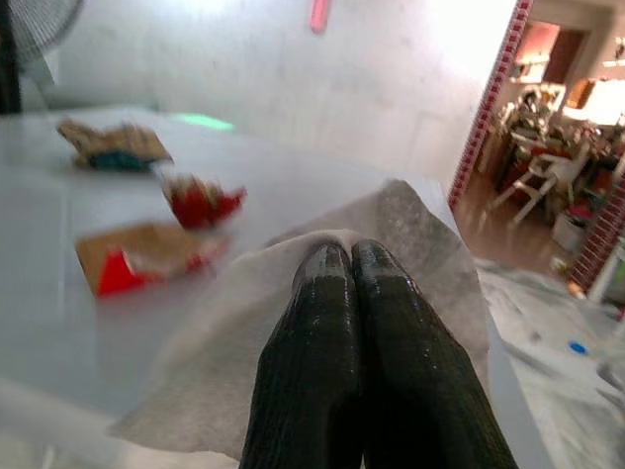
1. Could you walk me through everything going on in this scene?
Two black gripper fingers reach over a white table and meet at a thin, pale sheet that looks like tissue or cloth. To the left are some blurry crumpled items in brown, red and dark teal, with part of a fan at the upper left corner. On the right, past a strip of red patterned trim, there is a cluttered room with a white chair or stool.
2. Quick one: depth of the spot at pixel [13, 276] in cm?
Approximately 28.7 cm.
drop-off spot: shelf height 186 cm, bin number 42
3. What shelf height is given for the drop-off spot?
The shelf height given is 186 cm.
4. hey which is further back, the spot at pixel [115, 254] or the spot at pixel [274, 299]
The spot at pixel [115, 254].
5. Is the camera closer to the spot at pixel [477, 338] than to the spot at pixel [32, 278]? (Y/N)
Y.
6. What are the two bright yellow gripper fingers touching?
The fingers are black; they touch a pale, thin sheet.
7. Give the depth of the thin white tissue located at [416, 241] relative to the camera. Use cm.
Approximately 11.5 cm.
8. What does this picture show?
A black two-fingered gripper is at a thin, whitish sheet on a white table, with a cluttered room visible in the background.
